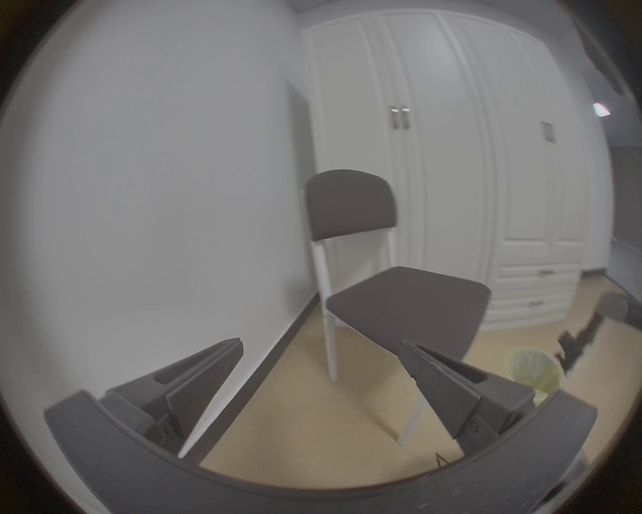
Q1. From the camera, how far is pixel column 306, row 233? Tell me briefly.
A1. In camera coordinates, pixel column 306, row 233 has a depth of 1.11m.

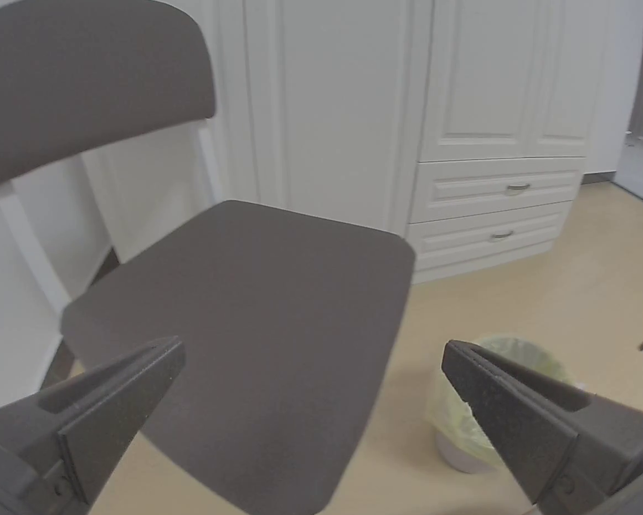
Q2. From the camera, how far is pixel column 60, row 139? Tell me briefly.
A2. In camera coordinates, pixel column 60, row 139 has a depth of 0.23m.

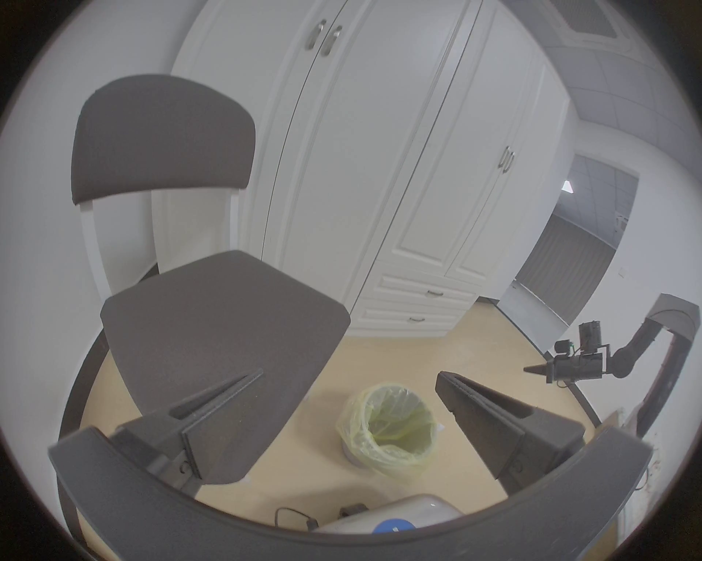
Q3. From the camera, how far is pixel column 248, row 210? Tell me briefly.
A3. In camera coordinates, pixel column 248, row 210 has a depth of 0.50m.

